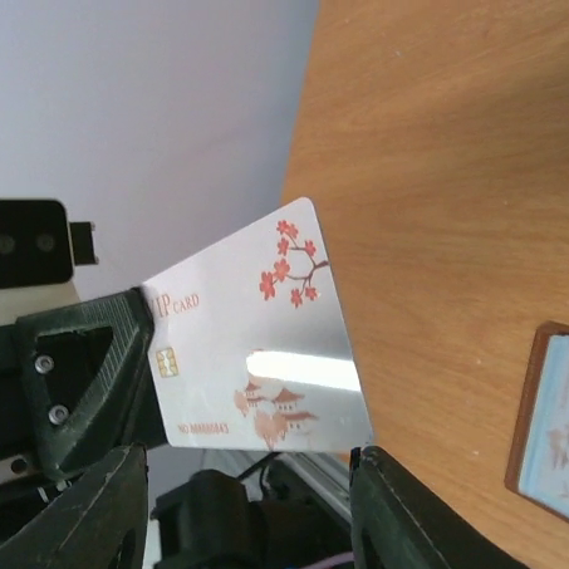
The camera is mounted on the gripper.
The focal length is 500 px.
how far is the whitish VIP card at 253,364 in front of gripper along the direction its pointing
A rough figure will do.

About 3 centimetres

